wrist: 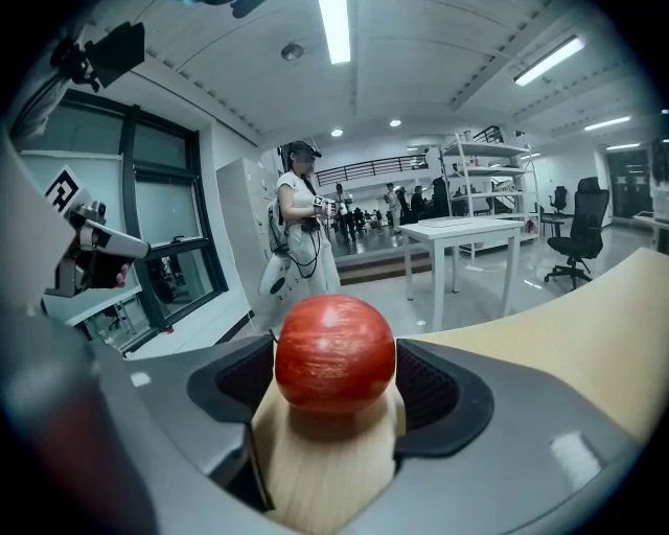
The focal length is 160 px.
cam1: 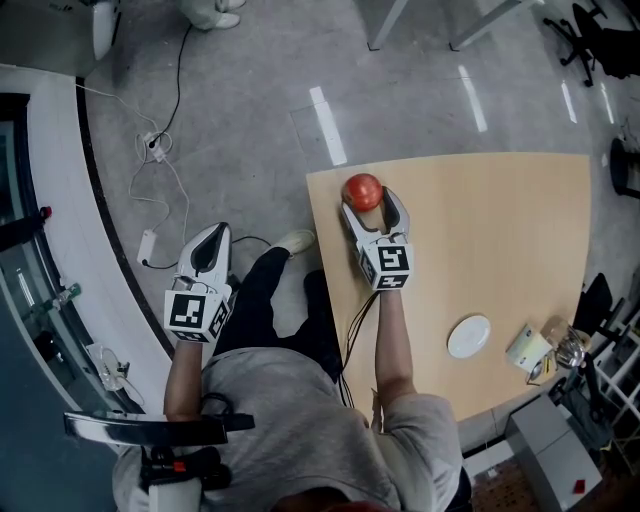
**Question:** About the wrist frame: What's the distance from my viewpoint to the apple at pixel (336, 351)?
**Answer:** ~0.06 metres

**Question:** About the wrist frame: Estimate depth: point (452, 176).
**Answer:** ~2.19 metres

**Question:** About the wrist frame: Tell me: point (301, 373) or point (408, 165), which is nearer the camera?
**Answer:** point (301, 373)

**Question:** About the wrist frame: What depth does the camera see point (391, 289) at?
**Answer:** ~1.82 metres

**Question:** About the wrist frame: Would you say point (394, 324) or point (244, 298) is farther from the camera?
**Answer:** point (244, 298)

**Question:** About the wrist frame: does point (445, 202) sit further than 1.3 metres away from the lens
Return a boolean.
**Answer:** true

